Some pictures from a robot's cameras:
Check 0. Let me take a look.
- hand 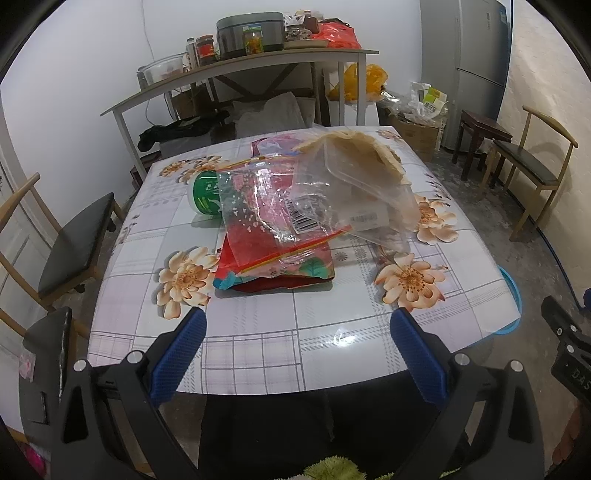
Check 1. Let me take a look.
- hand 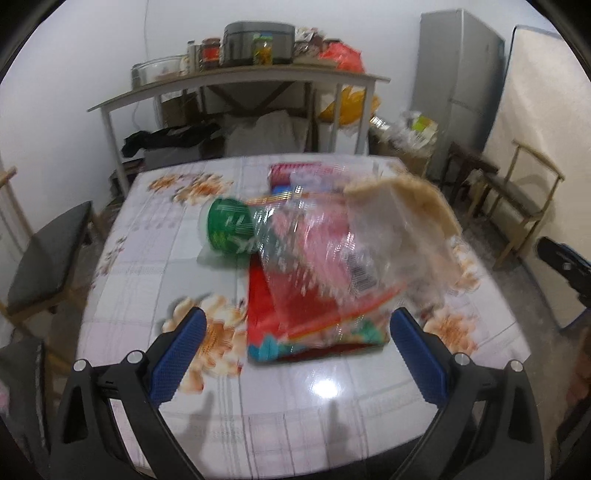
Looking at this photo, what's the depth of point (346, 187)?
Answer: The depth is 22.4cm.
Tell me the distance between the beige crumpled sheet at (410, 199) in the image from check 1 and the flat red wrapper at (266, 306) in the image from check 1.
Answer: It's about 18.2cm.
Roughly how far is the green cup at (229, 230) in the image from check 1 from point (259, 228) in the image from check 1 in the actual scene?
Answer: They're about 5.6cm apart.
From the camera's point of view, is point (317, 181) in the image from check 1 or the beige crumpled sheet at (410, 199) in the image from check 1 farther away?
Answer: It would be point (317, 181) in the image from check 1.
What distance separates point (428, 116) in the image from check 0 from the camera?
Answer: 118.2cm from the camera.
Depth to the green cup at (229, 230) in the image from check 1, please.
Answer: It's roughly 24.6cm from the lens.
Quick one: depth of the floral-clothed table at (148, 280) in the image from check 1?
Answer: Depth: 24.2cm.
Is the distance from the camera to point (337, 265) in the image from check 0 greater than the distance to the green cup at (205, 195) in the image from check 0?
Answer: no
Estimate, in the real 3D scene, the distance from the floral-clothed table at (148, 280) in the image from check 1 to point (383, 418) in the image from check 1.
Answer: Roughly 30.0cm.
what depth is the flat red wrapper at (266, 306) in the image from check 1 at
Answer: Its depth is about 22.2cm.
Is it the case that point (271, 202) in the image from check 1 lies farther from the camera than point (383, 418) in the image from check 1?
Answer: yes
